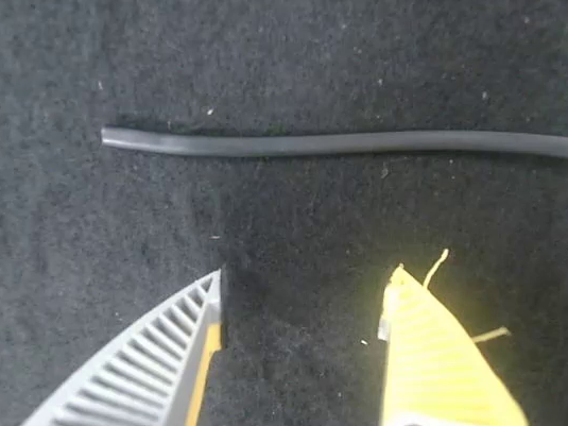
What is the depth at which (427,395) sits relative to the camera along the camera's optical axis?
0.083 m

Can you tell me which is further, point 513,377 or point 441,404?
point 513,377

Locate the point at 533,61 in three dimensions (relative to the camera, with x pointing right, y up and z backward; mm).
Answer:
(61, 37, -120)

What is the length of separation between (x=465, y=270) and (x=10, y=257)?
119 mm

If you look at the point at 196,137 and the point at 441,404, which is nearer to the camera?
the point at 441,404

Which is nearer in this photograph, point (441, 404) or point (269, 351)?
point (441, 404)

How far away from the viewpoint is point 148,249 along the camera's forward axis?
12.4cm

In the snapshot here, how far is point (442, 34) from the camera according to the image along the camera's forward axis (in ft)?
0.387

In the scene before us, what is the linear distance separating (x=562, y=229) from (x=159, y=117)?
107 mm

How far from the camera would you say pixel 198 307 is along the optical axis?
104mm

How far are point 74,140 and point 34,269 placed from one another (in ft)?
0.116

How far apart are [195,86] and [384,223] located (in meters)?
0.059

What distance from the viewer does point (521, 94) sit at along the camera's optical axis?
4.77 inches

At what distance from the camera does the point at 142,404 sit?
8.1 centimetres

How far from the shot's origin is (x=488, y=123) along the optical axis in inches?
4.82

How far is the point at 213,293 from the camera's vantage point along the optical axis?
0.108 metres

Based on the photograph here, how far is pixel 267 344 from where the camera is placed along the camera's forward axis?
0.429 feet

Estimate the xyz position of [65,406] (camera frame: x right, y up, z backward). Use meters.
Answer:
(-0.036, -0.032, -0.079)

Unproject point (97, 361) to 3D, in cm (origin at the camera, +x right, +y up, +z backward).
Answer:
(-3.4, -2.7, -8.7)

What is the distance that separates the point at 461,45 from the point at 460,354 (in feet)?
0.240

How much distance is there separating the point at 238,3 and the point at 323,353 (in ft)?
0.301
